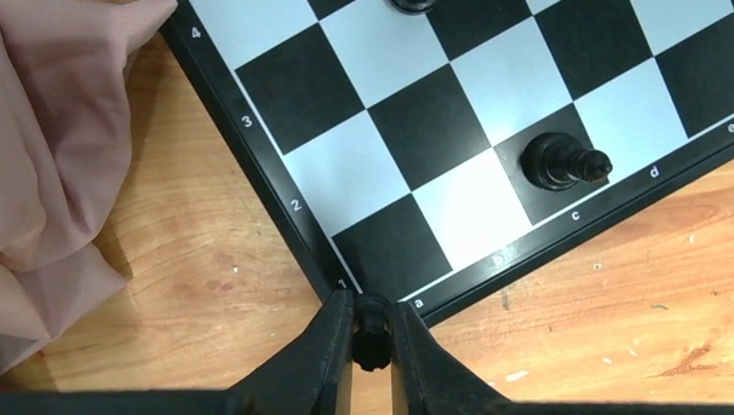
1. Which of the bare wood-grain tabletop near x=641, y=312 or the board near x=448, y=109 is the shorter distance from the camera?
It looks like the board is nearer.
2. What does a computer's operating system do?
It manages the computer's hardware and lets other programs run on it.
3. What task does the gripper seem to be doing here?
Moving a chess piece
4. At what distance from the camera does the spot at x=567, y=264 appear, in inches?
Estimated at 8.0 in.
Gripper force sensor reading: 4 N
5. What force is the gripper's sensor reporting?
4 N
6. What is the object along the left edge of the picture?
It is a crumpled, dusty-pink cloth.
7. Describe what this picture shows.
A gripper holds a dark piece over the corner of a black and white chessboard on a wooden surface, with a pinkish cloth off to the left.
